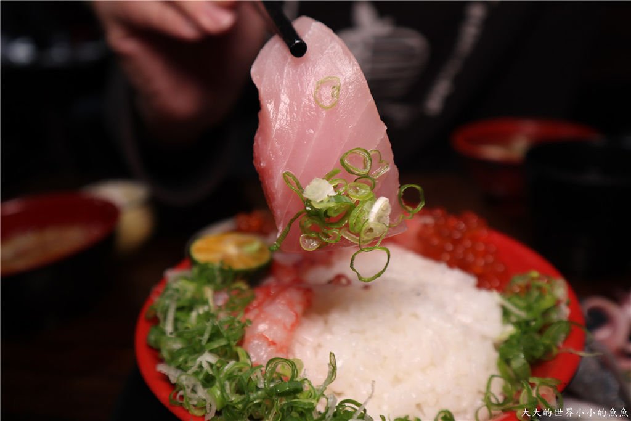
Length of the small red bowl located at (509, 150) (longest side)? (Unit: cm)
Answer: 9.9 cm
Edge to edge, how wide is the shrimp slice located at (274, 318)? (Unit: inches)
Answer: 0.8 in
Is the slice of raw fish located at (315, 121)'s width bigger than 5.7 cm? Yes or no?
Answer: No
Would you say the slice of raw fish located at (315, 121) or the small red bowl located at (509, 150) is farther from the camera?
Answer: The small red bowl
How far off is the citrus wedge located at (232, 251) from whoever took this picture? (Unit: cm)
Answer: 30.5 cm
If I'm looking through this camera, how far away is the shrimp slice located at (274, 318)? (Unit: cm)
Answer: 24.8 cm
